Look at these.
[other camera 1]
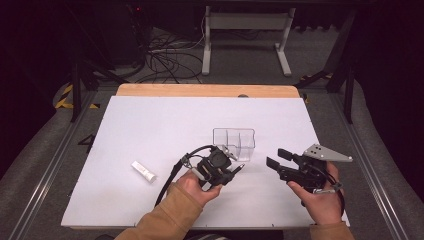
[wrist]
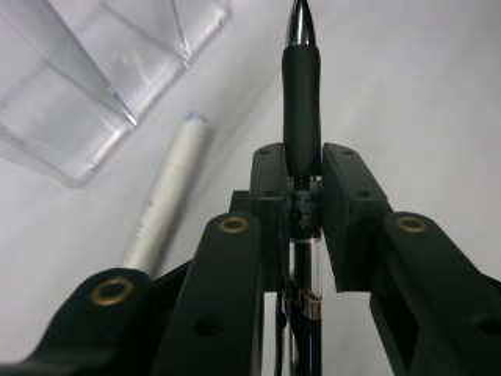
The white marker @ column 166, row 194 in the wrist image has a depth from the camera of 16 cm.
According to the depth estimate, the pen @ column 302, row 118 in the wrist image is 9 cm from the camera.
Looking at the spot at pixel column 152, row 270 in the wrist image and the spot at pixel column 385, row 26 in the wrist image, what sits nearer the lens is the spot at pixel column 152, row 270 in the wrist image.
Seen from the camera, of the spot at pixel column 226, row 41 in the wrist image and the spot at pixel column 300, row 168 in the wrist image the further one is the spot at pixel column 226, row 41 in the wrist image.
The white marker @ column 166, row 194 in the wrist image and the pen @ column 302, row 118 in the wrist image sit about 9 cm from each other.
